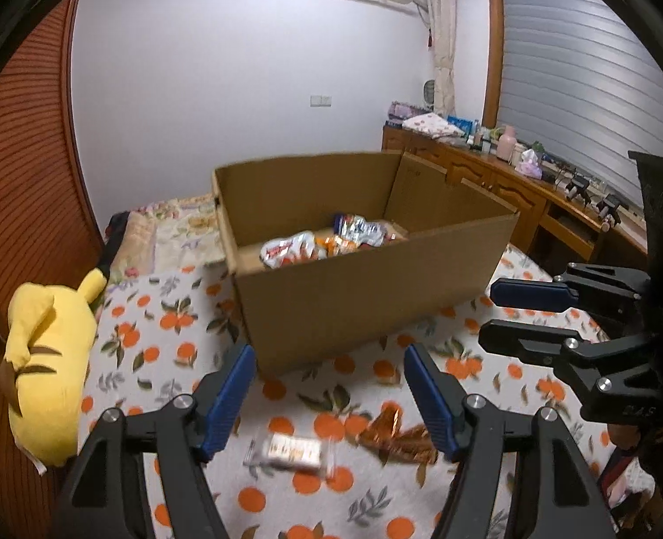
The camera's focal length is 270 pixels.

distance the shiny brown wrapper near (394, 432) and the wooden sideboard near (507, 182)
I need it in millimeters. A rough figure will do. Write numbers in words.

One thousand five hundred five millimetres.

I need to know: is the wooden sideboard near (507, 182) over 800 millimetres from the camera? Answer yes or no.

Yes.

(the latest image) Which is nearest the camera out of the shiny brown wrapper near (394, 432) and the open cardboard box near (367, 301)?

The shiny brown wrapper.

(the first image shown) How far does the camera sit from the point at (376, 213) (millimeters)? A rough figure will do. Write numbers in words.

Four hundred sixty-five millimetres.

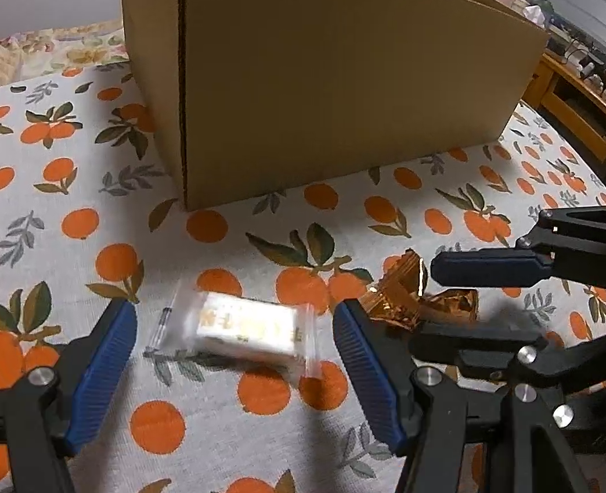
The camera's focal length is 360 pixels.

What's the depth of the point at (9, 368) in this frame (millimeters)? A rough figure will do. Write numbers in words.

One hundred four millimetres.

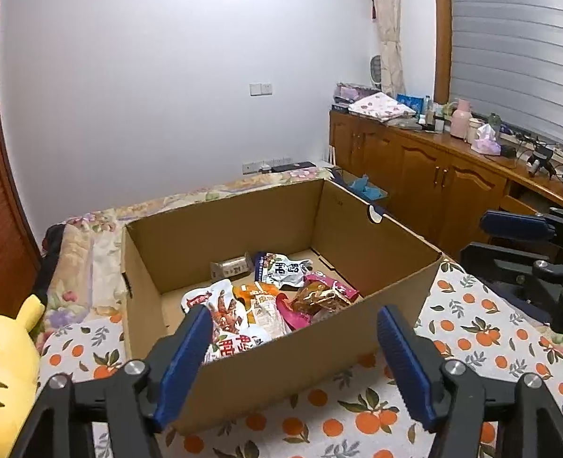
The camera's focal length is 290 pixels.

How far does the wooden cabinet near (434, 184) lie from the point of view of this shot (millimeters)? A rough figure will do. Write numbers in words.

One thousand four hundred fifty-seven millimetres.

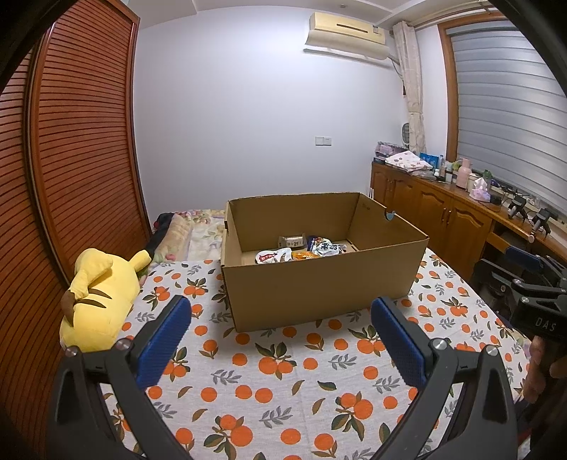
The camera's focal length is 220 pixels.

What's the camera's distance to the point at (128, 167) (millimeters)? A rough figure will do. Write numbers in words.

Nine hundred twenty-five millimetres.

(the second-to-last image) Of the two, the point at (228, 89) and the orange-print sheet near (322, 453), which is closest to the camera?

The orange-print sheet near (322, 453).

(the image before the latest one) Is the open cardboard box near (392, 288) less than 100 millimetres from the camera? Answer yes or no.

No.

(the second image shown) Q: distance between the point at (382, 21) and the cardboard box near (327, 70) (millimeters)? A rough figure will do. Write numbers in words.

Thirty-five millimetres.

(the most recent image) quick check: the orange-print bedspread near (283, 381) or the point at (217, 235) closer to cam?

The orange-print bedspread near (283, 381).

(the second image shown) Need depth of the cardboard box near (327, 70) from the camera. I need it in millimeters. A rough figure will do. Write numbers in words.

One hundred forty-two millimetres.

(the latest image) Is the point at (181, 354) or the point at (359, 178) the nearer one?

The point at (181, 354).

